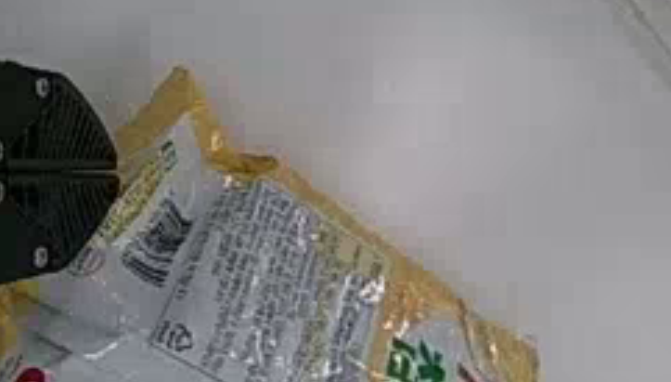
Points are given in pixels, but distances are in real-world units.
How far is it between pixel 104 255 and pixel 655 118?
17.09 inches

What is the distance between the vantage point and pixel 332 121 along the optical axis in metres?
0.29

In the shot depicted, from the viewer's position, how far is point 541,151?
1.280 feet

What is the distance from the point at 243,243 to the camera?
223mm

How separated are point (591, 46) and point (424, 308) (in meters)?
0.27

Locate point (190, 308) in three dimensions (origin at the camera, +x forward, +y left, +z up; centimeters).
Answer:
(20.8, 5.0, -4.0)

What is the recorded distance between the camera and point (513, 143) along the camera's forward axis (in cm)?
37.5

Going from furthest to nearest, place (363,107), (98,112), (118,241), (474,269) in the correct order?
(474,269) > (363,107) > (98,112) > (118,241)

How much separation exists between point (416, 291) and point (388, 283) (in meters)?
0.02

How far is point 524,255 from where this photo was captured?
1.221ft

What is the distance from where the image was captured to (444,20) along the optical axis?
1.136ft

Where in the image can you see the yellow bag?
[263,296]

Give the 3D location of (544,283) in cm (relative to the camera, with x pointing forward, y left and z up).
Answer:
(38.1, -12.8, -5.6)

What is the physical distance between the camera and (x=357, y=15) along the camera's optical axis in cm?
30.9

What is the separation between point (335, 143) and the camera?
29.4cm

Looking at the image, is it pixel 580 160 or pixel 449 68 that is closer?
pixel 449 68

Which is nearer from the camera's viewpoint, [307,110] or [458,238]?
[307,110]

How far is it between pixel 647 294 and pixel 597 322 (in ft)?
0.22
